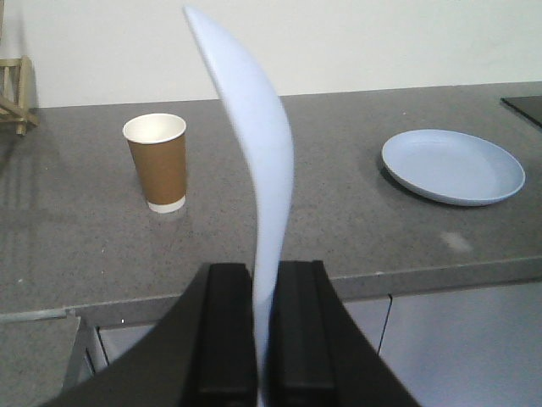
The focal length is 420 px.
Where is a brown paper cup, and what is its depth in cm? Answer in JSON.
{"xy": [155, 133], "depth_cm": 63.4}
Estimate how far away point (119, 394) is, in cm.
6.6
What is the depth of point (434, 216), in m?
0.64
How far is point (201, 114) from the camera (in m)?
0.93
